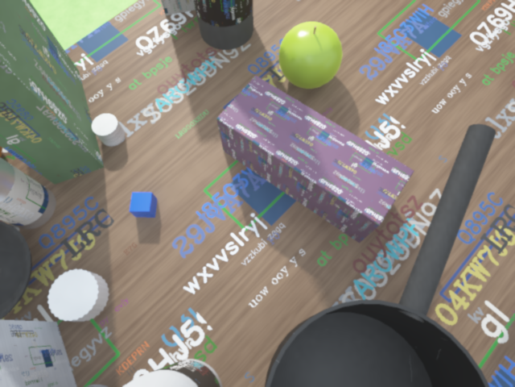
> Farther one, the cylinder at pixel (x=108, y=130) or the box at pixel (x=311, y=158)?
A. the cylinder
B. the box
A
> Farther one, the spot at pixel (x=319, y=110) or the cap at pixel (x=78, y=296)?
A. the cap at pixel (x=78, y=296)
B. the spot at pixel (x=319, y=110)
B
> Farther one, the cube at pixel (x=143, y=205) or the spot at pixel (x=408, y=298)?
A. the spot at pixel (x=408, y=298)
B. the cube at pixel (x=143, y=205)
B
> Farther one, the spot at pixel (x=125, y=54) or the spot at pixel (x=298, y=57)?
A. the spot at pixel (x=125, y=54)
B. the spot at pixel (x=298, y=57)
A
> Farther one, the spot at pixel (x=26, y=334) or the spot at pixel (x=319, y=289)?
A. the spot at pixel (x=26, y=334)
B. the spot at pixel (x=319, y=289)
B
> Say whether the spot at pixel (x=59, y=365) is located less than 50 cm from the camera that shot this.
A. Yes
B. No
A
